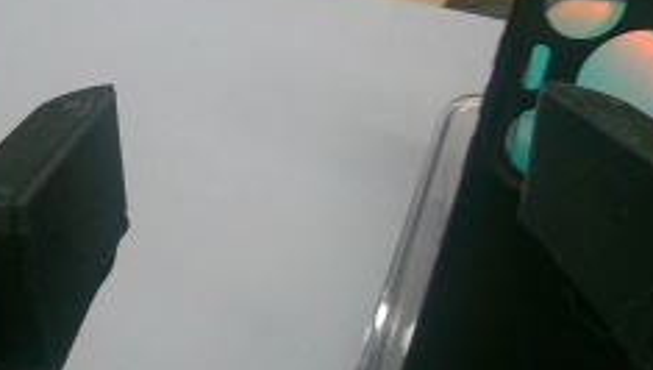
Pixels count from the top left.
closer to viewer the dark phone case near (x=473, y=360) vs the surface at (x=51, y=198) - the surface at (x=51, y=198)
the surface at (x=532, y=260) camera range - 0.162 meters
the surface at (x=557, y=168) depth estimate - 0.099 meters
